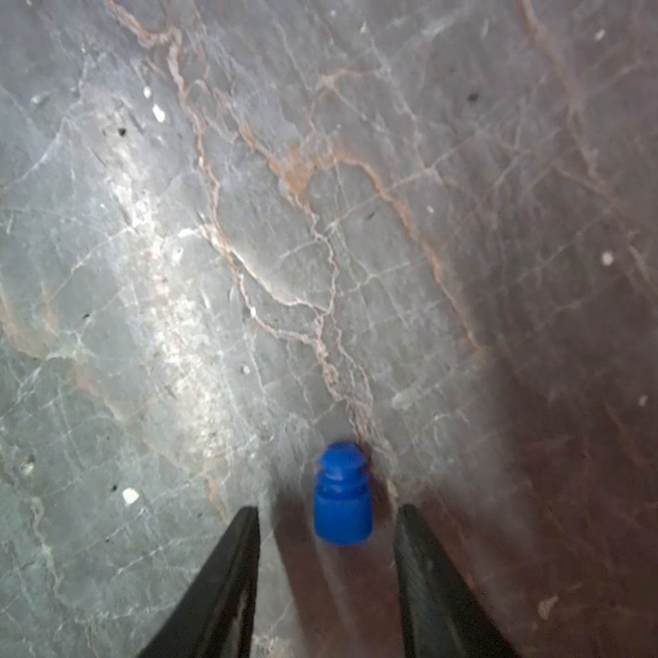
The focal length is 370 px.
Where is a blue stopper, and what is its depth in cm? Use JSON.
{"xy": [344, 494], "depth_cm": 9.5}
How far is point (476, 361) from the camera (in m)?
0.103
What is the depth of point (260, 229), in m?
0.102
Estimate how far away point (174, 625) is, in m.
0.061
